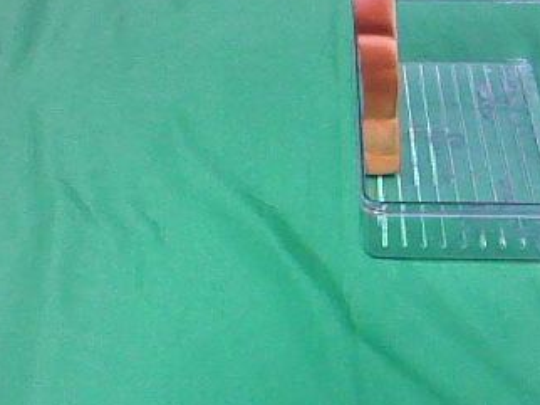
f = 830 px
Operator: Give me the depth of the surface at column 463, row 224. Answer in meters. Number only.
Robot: 0.438
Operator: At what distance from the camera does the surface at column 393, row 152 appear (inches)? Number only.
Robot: 19.1
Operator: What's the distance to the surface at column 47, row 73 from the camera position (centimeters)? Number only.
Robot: 56.4
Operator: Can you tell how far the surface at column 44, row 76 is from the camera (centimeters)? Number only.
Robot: 56.1
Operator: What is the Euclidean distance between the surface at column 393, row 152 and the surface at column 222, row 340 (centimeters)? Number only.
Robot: 15.4
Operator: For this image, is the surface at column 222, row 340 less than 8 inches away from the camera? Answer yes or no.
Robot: No
